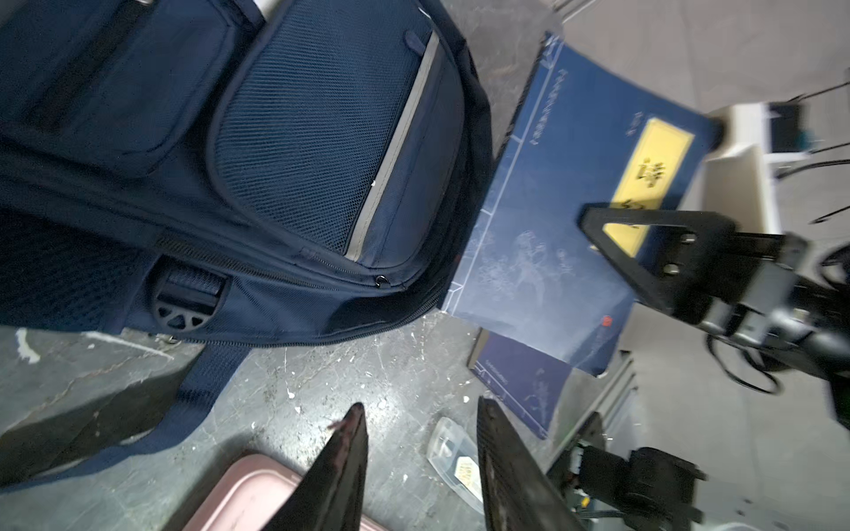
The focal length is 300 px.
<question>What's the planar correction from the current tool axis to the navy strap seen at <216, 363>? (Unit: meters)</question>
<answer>left by 0.137 m, down by 0.064 m</answer>
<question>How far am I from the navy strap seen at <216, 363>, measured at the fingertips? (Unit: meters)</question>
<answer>0.175 m</answer>
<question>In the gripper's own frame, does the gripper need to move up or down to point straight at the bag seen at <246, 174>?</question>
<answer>up</answer>
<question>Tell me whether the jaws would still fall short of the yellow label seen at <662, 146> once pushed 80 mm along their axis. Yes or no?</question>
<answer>yes</answer>
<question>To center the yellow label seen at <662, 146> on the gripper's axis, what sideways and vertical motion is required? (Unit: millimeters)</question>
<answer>right by 162 mm, up by 58 mm</answer>
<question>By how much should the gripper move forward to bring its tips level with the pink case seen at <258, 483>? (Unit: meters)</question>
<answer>0.044 m</answer>
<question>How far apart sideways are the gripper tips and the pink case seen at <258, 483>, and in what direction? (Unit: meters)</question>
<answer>left by 0.101 m</answer>
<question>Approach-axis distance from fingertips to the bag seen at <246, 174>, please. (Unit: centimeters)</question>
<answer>11.3 cm</answer>
